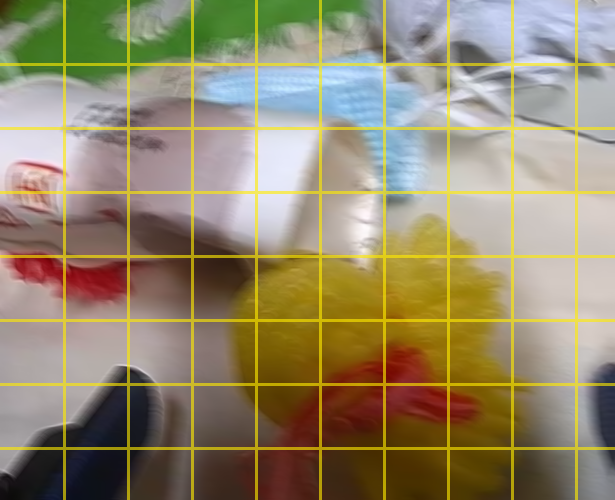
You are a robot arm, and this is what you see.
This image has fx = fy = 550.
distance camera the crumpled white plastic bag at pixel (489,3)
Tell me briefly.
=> I'd estimate 0.152 m.
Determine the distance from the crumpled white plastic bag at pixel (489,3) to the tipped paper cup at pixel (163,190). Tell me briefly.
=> About 0.121 m, straight-line.
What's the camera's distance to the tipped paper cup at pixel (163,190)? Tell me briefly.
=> About 0.093 m from the camera.
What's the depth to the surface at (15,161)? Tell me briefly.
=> 0.099 m.
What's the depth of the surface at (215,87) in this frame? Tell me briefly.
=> The camera is 0.164 m from the surface at (215,87).
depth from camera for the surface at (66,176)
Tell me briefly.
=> About 0.097 m.
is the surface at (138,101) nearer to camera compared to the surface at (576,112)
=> yes
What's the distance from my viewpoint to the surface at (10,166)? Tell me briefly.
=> It's 0.100 m away.
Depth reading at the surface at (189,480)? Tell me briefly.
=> It's roughly 0.123 m from the lens.
